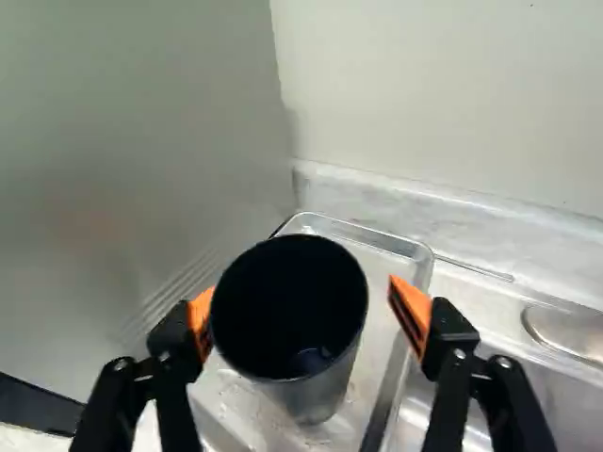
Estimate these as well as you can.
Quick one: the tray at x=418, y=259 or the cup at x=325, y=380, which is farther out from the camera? The tray is the farther one.
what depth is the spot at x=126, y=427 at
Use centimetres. Somewhere near 9.4 cm.
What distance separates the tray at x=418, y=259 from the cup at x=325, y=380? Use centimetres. It comes to 27.3 cm.
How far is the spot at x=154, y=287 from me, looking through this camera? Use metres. 0.212 m or so.
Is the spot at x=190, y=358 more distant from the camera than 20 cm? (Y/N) N.
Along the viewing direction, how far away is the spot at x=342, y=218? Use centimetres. Roughly 41.1 cm.
